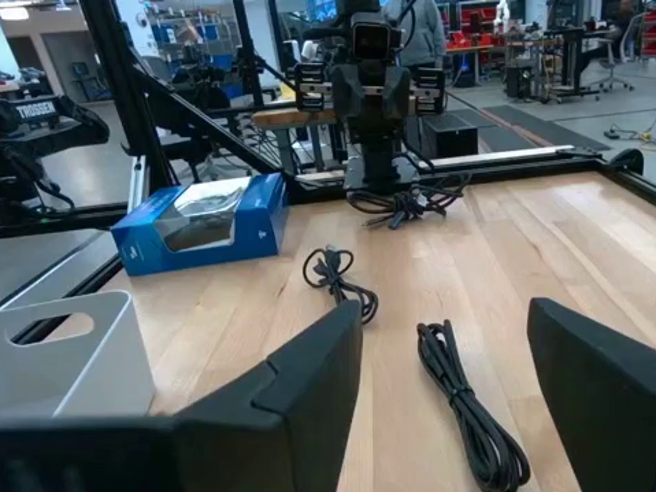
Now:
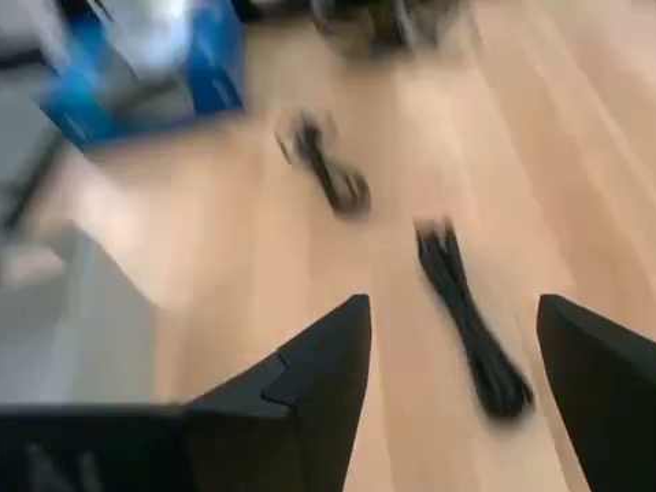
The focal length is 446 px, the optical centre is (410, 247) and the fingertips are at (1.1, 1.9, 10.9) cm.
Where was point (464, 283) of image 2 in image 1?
[460, 368]
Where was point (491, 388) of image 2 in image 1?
[485, 454]
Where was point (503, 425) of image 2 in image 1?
out of view
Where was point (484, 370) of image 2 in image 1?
[478, 440]
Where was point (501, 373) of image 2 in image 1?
[495, 441]
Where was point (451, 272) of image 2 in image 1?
[448, 360]
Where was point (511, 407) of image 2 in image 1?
[504, 478]
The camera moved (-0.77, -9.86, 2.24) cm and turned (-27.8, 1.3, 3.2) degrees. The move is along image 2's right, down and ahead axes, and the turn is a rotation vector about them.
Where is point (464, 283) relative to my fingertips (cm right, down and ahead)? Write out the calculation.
Match in image 1: (460, 368)
Lens distortion: small
With the camera's turn undone = (460, 368) rotated by (27.8, -1.3, -3.2) degrees = (450, 145)
Parallax in y = 145 - 283 = -138 px
Pixels from centre = 145 - 247 = -102 px
Depth = (focal length · move down - pixels from centre · move ahead) / parallax = (446 · (-9.86) - (-102) · 2.24) / (-138) = (-4397.56 - (-228.48)) / (-138) = -4169.08 / (-138) = 30.2 cm
Right of the camera = (x - centre x) · depth / focal length = (464 - 410) · 30.2 / 446 = 3.7 cm
Down from the camera = (y - centre y) · depth / focal length = (283 - 247) · 30.2 / 446 = 2.4 cm
From the fingertips = (right, down, depth) - fingertips = (3.7, 2.4, 30.2) - (1.1, 1.9, 10.9) = (2.6, 0.5, 19.3) cm
Would closing now pinch that exact spot? no
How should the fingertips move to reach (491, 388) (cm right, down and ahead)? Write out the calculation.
Match in image 1: (485, 454)
Lens distortion: small
With the camera's turn undone = (485, 454) rotated by (27.8, -1.3, -3.2) degrees = (473, 220)
Parallax in y = 220 - 388 = -168 px
Pixels from centre = 220 - 247 = -27 px
Depth = (focal length · move down - pixels from centre · move ahead) / parallax = (446 · (-9.86) - (-27) · 2.24) / (-168) = (-4397.56 - (-60.48)) / (-168) = -4337.08 / (-168) = 25.8 cm
Right of the camera = (x - centre x) · depth / focal length = (491 - 410) · 25.8 / 446 = 4.7 cm
Down from the camera = (y - centre y) · depth / focal length = (388 - 247) · 25.8 / 446 = 8.2 cm
From the fingertips = (right, down, depth) - fingertips = (4.7, 8.2, 25.8) - (1.1, 1.9, 10.9) = (3.6, 6.3, 14.9) cm
Would closing now pinch that exact spot? no
